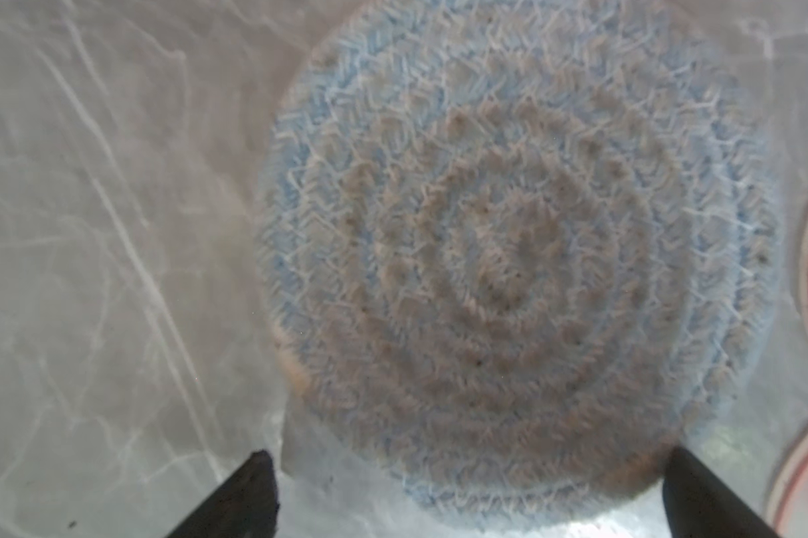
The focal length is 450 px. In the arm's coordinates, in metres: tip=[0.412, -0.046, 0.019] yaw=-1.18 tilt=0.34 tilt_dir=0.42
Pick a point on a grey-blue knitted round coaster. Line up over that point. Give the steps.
Grey-blue knitted round coaster: pixel (519, 240)
Going straight down, the gripper lands at: (466, 479)
Gap right in the picture ≈ 0.010 m
Gap up in the picture ≈ 0.048 m
Picture right, in the arm's axes = (cos(yaw), sin(yaw)) = (cos(-1.18), sin(-1.18)) = (0.381, -0.925)
Picture up, in the arm's axes = (-sin(yaw), cos(yaw)) = (0.925, 0.381)
Move = gap right * picture right + gap up * picture up = 0.010 * (0.381, -0.925) + 0.048 * (0.925, 0.381) = (0.048, 0.009) m
Goal = tip + move = (0.412, -0.046) + (0.048, 0.009) = (0.460, -0.037) m
Distance to move = sqrt(0.048^2 + 0.009^2) = 0.049 m
Lined up to begin with (within 0.02 m)? 0.049 >= 0.02, so no
